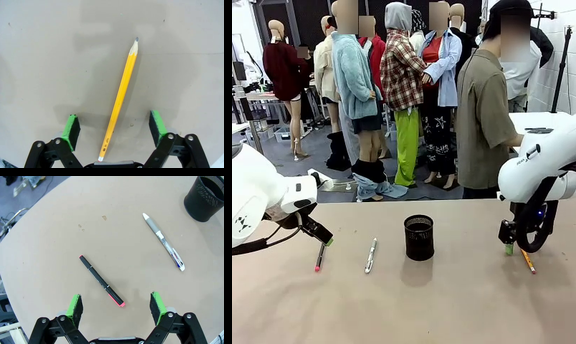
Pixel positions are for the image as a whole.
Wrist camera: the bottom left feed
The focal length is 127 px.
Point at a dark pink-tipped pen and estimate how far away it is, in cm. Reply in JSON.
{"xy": [100, 279], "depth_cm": 24.2}
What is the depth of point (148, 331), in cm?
22.4
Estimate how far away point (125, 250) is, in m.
0.251
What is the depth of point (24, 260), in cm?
28.8
